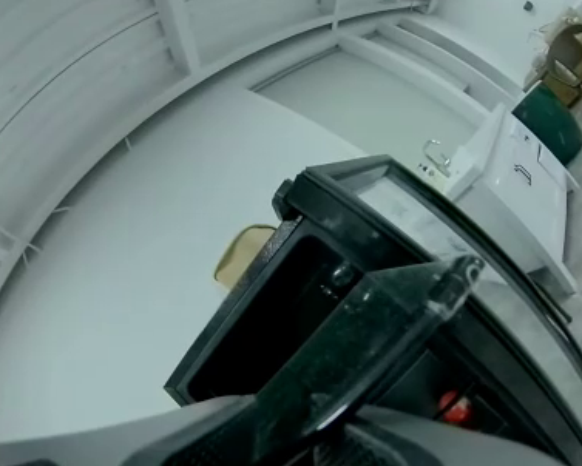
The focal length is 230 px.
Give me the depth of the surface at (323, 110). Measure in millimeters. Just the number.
1946
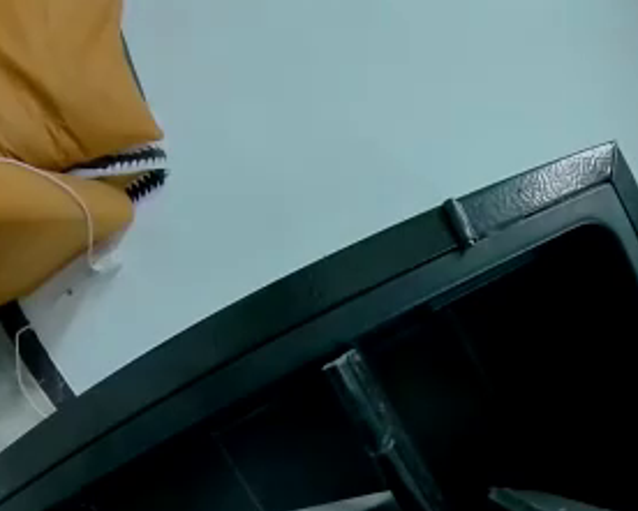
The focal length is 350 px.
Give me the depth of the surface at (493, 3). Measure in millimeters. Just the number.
814
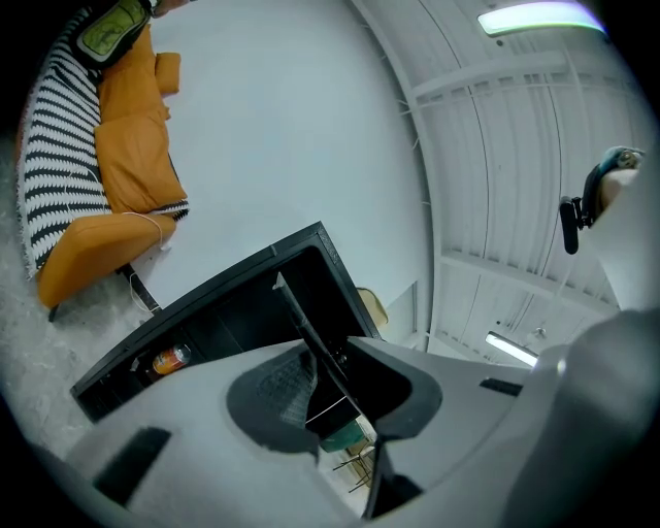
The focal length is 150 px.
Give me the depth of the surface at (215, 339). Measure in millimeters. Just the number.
443
